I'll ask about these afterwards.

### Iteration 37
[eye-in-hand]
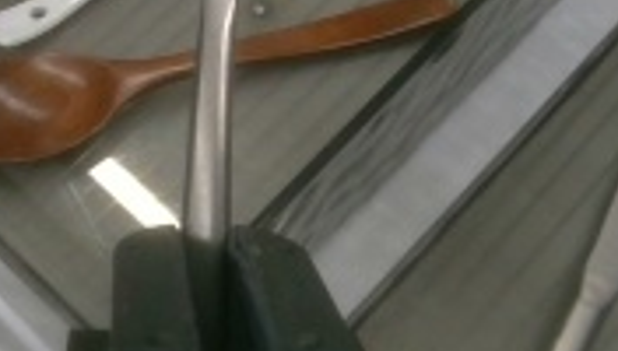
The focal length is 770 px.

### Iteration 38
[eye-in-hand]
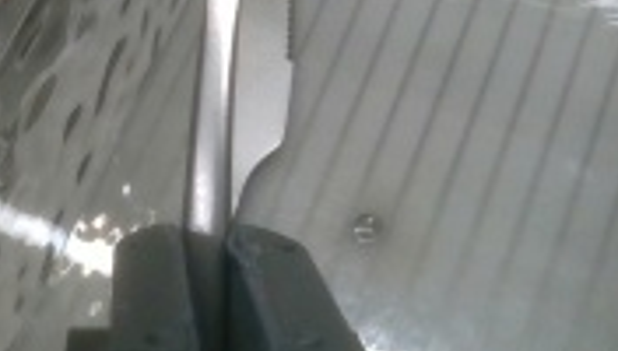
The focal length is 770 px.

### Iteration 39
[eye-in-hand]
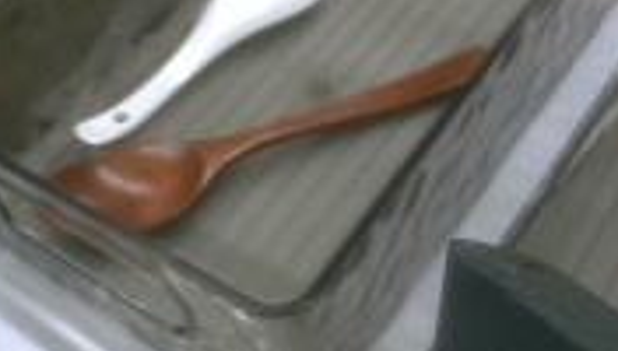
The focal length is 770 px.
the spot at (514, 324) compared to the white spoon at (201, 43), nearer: the spot at (514, 324)
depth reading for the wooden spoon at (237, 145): 28.7 cm
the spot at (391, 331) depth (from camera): 25.4 cm
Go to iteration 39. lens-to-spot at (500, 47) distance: 22.5 cm
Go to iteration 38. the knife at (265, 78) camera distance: 22.4 cm
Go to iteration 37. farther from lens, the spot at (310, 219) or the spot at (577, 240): the spot at (577, 240)
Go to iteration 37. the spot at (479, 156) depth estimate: 26.6 cm
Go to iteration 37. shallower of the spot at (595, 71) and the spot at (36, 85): the spot at (36, 85)
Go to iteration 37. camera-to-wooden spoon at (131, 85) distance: 25.4 cm
